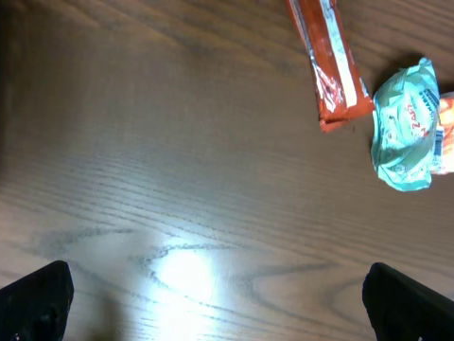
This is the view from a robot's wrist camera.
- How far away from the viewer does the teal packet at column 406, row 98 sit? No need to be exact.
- 262 mm
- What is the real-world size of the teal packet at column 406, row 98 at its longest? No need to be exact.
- 113 mm
